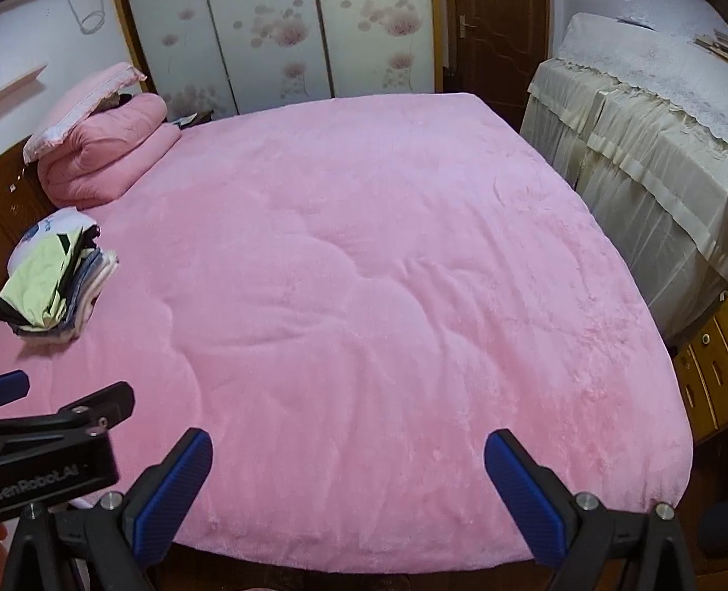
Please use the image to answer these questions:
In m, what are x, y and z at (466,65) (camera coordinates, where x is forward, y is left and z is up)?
(2.170, -0.866, 1.952)

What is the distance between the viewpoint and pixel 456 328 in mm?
480

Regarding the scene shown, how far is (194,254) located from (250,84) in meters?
1.929

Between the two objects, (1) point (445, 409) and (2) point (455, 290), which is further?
(2) point (455, 290)

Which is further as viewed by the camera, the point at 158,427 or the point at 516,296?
the point at 516,296

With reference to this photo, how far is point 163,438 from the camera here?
38.2 cm

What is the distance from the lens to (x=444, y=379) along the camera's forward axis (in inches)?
16.74

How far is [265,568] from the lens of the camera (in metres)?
0.616

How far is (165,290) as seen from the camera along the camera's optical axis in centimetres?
59.4

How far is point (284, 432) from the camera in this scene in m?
0.389

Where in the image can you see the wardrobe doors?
(294, 32)

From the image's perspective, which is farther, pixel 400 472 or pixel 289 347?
pixel 289 347

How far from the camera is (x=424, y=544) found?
0.967 feet

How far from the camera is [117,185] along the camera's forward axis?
3.457 ft

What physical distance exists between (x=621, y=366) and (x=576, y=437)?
0.159 m

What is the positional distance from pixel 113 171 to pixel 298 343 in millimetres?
1277

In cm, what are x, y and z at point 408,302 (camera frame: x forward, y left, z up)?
(51.9, -7.1, -1.0)

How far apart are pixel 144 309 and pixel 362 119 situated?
1009 mm
